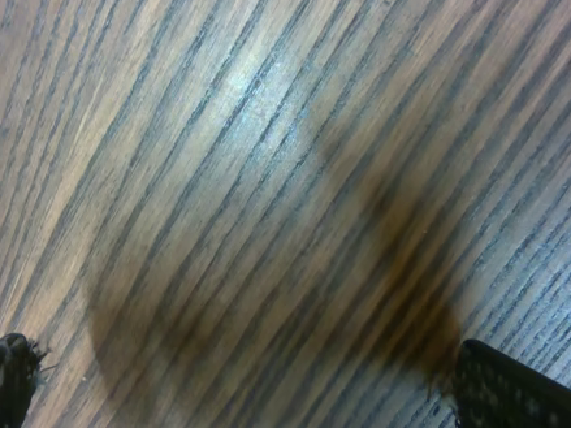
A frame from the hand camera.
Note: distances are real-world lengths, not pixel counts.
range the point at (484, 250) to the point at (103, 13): 11 cm
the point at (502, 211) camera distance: 10 cm
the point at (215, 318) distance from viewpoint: 11 cm
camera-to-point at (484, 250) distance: 10 cm
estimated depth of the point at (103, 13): 10 cm
